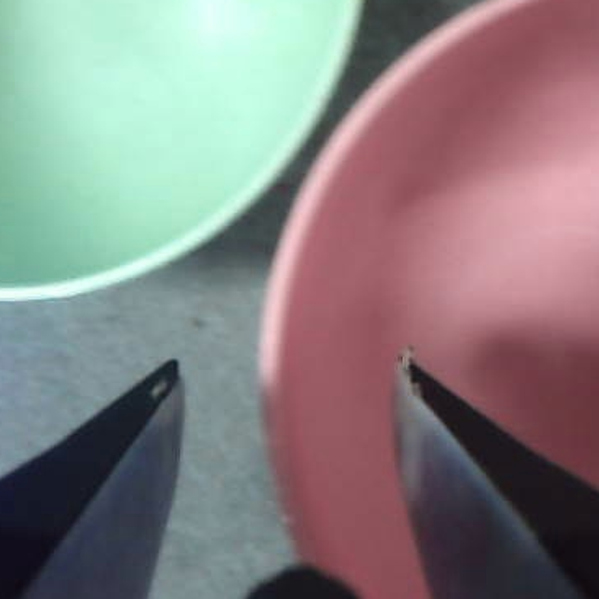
red bowl (x, y): <571, 256>
green bowl visible: Yes.
